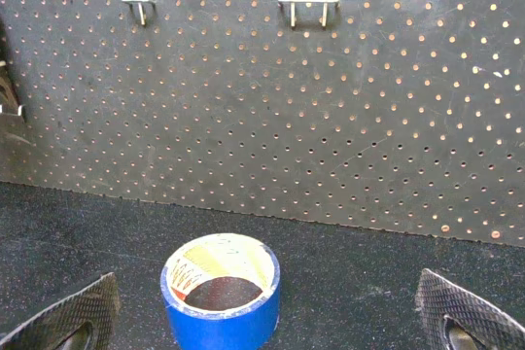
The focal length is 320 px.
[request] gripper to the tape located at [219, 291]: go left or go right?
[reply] left
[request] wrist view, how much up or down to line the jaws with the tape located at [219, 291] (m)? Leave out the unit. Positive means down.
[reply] 0.158
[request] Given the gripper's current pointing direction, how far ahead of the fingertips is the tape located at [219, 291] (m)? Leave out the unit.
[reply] 0.136
